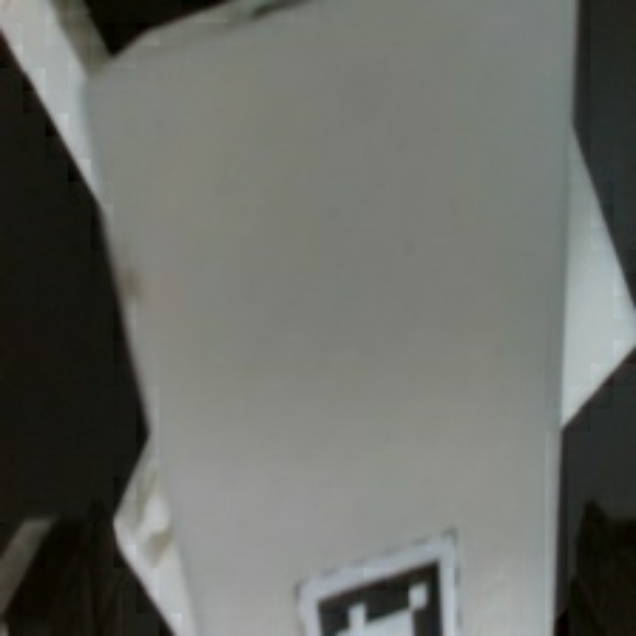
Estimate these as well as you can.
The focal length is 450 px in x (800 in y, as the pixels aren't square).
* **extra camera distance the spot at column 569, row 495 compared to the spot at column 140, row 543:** 14.1 cm
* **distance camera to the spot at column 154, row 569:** 12.5 cm
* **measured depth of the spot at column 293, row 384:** 6.2 cm
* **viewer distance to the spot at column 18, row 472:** 25.3 cm
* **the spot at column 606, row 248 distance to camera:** 10.2 cm
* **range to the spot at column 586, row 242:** 10.2 cm
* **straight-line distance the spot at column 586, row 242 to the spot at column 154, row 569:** 11.9 cm
